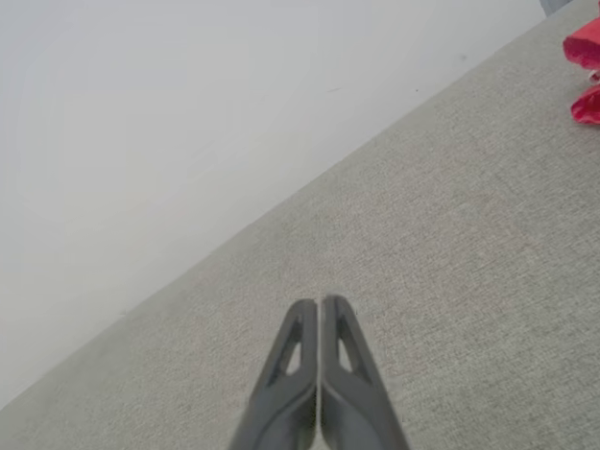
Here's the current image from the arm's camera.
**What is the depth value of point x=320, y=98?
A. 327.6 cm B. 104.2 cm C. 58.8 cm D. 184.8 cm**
C

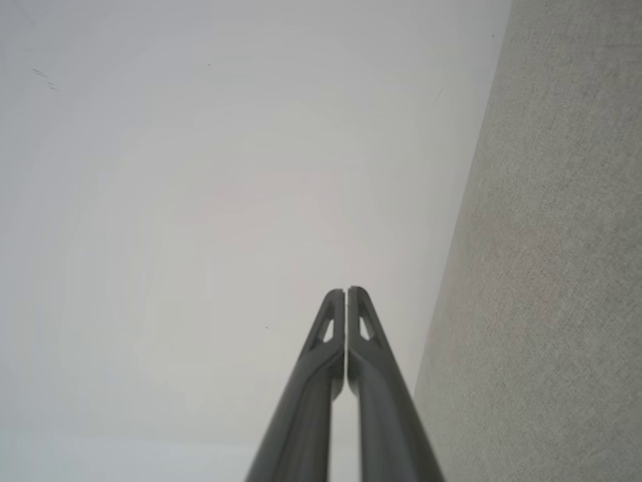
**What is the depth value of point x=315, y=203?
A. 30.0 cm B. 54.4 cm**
B

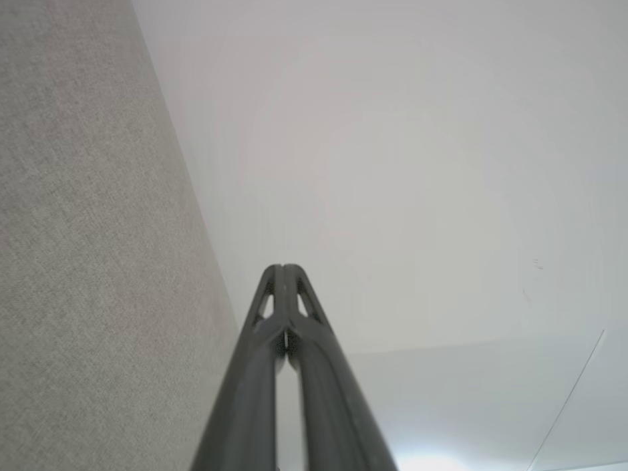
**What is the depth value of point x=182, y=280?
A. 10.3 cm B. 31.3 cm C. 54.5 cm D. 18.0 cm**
B

